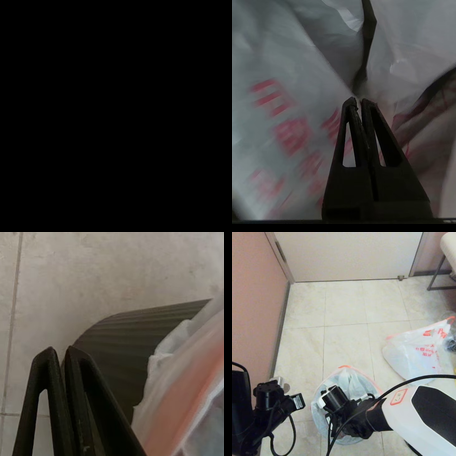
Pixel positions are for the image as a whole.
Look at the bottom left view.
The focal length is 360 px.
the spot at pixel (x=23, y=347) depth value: 38.5 centimetres
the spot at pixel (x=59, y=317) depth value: 40.1 centimetres
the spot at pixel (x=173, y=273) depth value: 46.2 centimetres
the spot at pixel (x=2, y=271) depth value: 37.0 centimetres
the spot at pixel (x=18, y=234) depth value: 37.6 centimetres
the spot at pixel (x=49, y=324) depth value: 39.7 centimetres
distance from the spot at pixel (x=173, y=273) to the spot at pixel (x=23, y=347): 20.2 centimetres
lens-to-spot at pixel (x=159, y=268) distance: 45.4 centimetres
